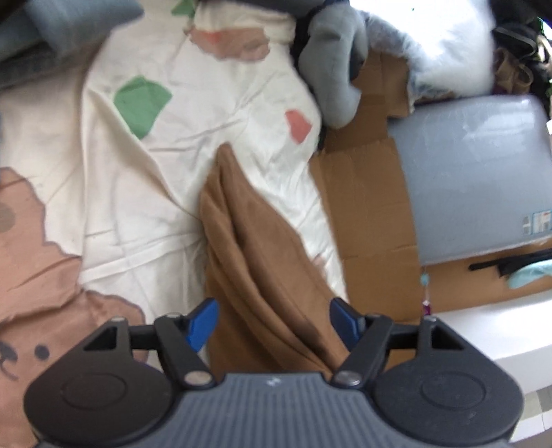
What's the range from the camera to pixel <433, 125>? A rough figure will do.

53cm

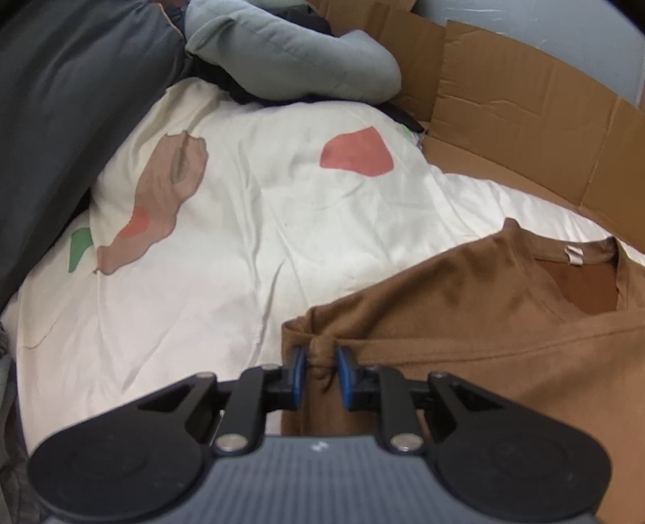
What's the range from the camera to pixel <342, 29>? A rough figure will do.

33cm

